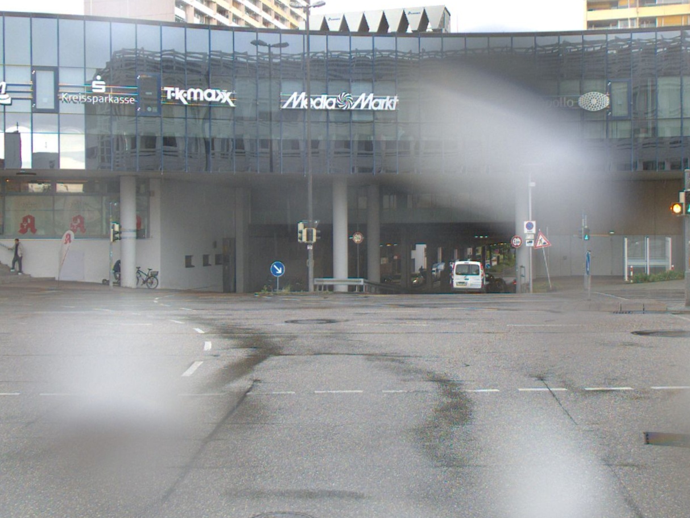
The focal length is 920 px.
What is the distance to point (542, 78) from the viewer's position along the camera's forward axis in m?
47.5

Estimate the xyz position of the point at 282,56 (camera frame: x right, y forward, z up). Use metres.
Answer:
(-3.15, 46.07, 9.76)

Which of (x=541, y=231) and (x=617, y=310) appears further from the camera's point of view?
(x=541, y=231)

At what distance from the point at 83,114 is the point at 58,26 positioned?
406 cm

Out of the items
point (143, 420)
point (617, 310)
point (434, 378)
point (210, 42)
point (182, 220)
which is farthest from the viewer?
point (182, 220)

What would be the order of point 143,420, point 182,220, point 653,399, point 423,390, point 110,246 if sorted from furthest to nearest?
1. point 182,220
2. point 110,246
3. point 423,390
4. point 653,399
5. point 143,420

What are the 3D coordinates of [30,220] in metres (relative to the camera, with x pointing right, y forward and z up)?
(-16.28, 47.23, 1.92)

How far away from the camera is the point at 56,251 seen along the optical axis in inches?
1873

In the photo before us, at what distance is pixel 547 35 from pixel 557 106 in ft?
11.7

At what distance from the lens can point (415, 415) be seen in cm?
815

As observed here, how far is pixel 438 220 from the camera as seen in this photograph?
57.2 metres

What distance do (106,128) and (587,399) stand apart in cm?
3775

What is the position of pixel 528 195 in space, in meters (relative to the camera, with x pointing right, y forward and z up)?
(10.08, 50.65, 3.33)

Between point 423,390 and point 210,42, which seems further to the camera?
point 210,42

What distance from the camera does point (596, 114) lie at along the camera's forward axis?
47.3 metres

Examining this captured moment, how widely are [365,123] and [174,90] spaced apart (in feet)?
32.3

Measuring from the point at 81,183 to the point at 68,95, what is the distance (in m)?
6.55

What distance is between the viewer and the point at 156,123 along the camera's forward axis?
1736 inches

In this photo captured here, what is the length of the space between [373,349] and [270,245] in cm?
5308

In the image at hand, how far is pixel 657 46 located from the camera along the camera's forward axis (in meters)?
46.7

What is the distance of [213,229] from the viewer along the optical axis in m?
56.1

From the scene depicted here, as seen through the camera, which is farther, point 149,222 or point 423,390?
point 149,222

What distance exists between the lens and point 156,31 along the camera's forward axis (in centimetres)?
4401
